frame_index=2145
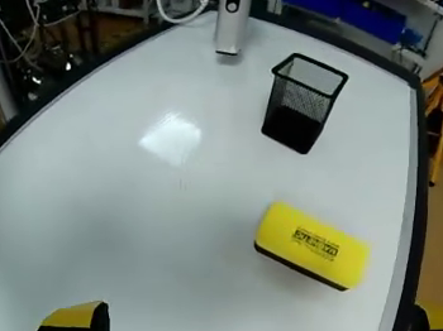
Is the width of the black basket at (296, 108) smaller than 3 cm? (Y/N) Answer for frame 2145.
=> N
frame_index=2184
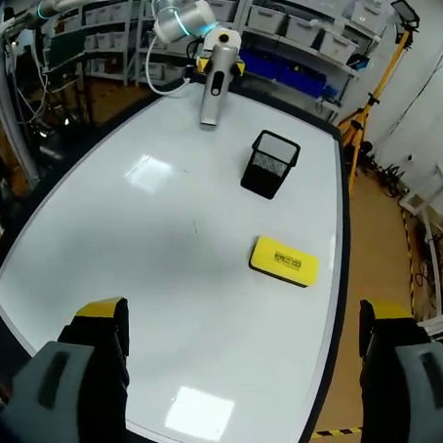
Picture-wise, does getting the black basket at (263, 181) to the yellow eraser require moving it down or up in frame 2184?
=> down
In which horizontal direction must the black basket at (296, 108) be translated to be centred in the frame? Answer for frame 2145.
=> left
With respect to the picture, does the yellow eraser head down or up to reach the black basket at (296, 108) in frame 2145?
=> up
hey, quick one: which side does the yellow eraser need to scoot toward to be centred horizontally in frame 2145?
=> left
